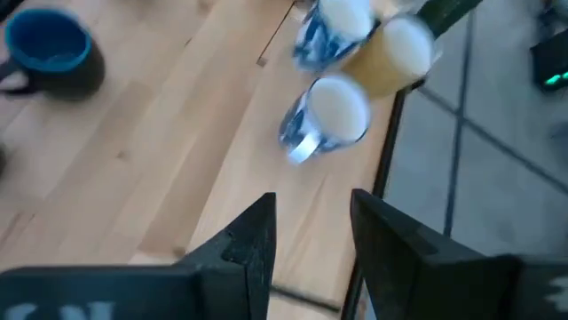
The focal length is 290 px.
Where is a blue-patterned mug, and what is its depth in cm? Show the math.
Position in the image: (326, 121)
Endpoints: (311, 86), (334, 149)
Size in the image = sqrt((334 - 311)^2 + (149 - 86)^2) = 67 px
Actual size ≈ 7.7 cm
Distance = focal length * actual size / size in the image = 290 * 7.7 / 67 = 33.3 cm
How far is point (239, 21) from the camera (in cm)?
61.0
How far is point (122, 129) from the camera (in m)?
0.47
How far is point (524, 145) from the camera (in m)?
2.50
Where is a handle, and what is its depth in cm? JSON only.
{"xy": [16, 92], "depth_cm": 41.6}
